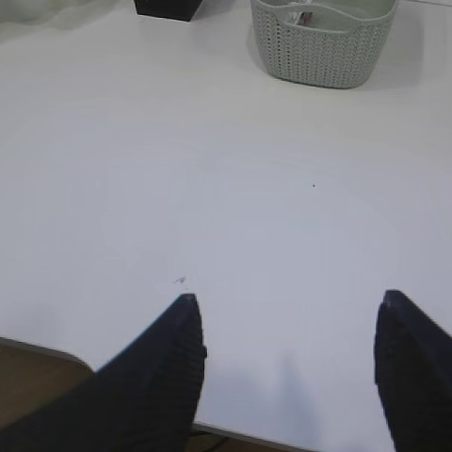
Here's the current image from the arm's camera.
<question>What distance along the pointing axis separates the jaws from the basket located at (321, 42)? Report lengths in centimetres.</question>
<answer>~39.4 centimetres</answer>
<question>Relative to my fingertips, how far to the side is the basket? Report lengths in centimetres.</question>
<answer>Right: 4.3 centimetres</answer>
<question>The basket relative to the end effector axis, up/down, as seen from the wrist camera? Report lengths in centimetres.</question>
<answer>Up: 3.1 centimetres</answer>
